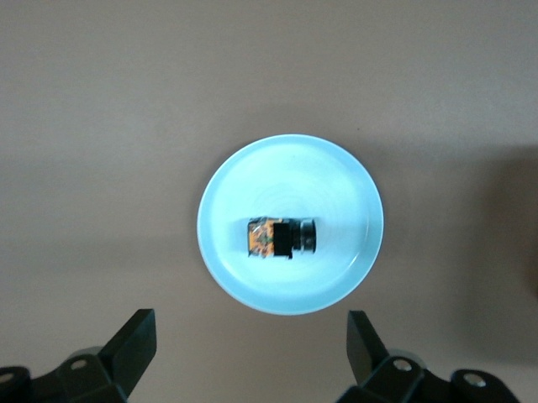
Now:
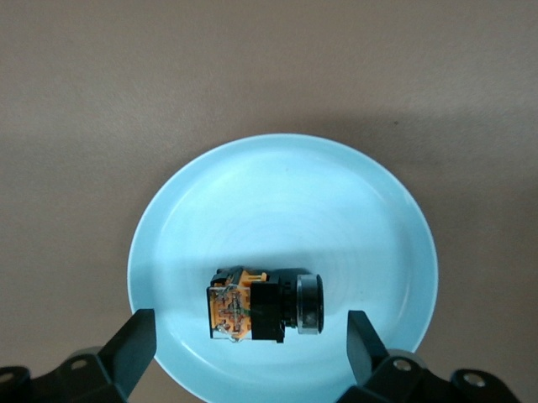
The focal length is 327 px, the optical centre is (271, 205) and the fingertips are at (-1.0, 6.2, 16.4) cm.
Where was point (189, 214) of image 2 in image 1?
[233, 184]
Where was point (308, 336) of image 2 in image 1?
[306, 255]
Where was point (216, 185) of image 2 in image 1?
[250, 166]
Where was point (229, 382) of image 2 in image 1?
[256, 289]
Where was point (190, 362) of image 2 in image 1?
[232, 277]
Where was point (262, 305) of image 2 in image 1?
[280, 235]
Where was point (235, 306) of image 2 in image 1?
[264, 236]
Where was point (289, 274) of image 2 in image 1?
[295, 219]
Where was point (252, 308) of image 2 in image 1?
[274, 237]
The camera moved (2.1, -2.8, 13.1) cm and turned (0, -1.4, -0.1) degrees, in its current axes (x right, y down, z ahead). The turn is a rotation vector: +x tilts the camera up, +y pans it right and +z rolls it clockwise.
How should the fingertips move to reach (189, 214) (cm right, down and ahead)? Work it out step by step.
Match in image 1: (233, 184)
Lens distortion: small
Without the rotation = (233, 184) rotated by (0, 1.4, 0.1) degrees = (241, 184)
Parallax in x = 241 - 189 = 52 px
Pixels from centre = 241 - 271 = -30 px
Depth = (focal length * move right - pixels from centre * move ahead) / parallax = (327 * 2.1 - (-30) * 13.1) / 52 = (686.7 - (-393)) / 52 = 1079.7 / 52 = 20.8 cm
Right of the camera = (x - centre x) * depth / focal length = (189 - 271) * 20.8 / 327 = -5.2 cm
Down from the camera = (y - centre y) * depth / focal length = (214 - 205) * 20.8 / 327 = 0.6 cm
From the fingertips = (right, down, depth) - fingertips = (-5.2, 0.6, 20.8) - (-1.0, 6.2, 16.4) = (-4.2, -5.6, 4.4) cm
Between the fingers? no
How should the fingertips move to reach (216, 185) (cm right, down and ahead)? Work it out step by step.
Match in image 1: (250, 166)
Lens distortion: small
Without the rotation = (250, 166) rotated by (0, 1.4, 0.1) degrees = (258, 166)
Parallax in x = 258 - 216 = 42 px
Pixels from centre = 258 - 271 = -13 px
Depth = (focal length * move right - pixels from centre * move ahead) / parallax = (327 * 2.1 - (-13) * 13.1) / 42 = (686.7 - (-170.3)) / 42 = 857 / 42 = 20.4 cm
Right of the camera = (x - centre x) * depth / focal length = (216 - 271) * 20.4 / 327 = -3.4 cm
Down from the camera = (y - centre y) * depth / focal length = (185 - 205) * 20.4 / 327 = -1.2 cm
From the fingertips = (right, down, depth) - fingertips = (-3.4, -1.2, 20.4) - (-1.0, 6.2, 16.4) = (-2.4, -7.4, 4.0) cm
Between the fingers? no
